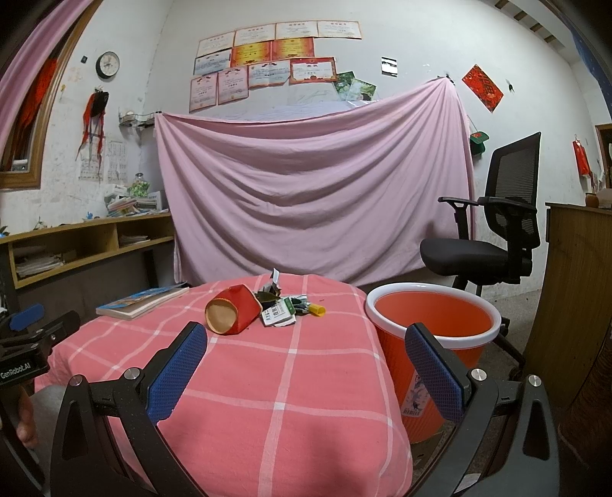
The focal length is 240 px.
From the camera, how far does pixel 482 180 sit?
1.12 meters

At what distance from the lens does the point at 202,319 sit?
1.140 feet

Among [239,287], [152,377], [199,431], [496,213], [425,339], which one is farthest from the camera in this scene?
[496,213]

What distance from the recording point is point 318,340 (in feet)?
0.96

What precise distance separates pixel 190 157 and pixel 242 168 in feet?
1.08

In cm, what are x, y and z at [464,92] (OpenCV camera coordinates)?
(110.6, -111.3, 103.2)

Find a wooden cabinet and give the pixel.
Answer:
[573, 298]

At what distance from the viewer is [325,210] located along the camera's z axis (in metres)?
1.20

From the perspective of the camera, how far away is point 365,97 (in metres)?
1.11

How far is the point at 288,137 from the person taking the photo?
1.14 metres

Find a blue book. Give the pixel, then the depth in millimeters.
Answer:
(141, 300), 412 millimeters

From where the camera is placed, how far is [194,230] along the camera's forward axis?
1188 millimetres

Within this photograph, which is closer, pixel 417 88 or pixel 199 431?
pixel 199 431

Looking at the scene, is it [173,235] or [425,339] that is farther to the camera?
[173,235]

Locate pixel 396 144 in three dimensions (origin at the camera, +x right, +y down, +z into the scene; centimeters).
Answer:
(51.5, -60.7, 111.8)

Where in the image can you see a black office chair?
(497, 237)

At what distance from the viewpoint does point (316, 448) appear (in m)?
0.13

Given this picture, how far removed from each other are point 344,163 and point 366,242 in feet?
1.43

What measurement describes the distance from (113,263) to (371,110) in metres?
1.71

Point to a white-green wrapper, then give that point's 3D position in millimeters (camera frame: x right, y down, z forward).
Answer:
[279,313], at (-35, 86, 336)

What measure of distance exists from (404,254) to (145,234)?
1.44 m
